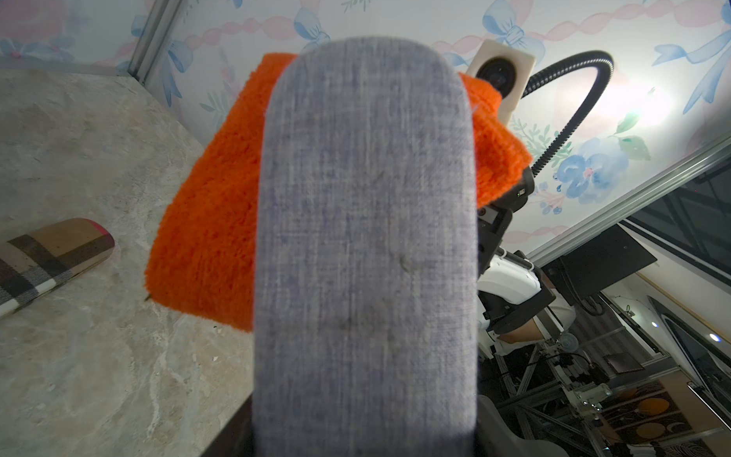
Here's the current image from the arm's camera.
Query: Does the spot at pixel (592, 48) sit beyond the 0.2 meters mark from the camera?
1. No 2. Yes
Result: 2. Yes
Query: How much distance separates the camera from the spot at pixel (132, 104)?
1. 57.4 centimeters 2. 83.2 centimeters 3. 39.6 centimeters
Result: 1. 57.4 centimeters
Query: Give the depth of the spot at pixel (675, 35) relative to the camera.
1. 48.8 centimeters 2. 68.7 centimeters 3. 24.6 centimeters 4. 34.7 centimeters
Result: 1. 48.8 centimeters
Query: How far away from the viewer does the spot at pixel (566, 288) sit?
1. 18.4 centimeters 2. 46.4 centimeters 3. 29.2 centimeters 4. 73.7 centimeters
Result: 4. 73.7 centimeters
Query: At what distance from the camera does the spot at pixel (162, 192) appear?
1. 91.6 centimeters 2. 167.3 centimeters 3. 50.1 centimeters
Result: 3. 50.1 centimeters
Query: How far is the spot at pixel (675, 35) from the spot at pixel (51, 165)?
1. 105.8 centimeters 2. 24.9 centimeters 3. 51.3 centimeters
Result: 1. 105.8 centimeters
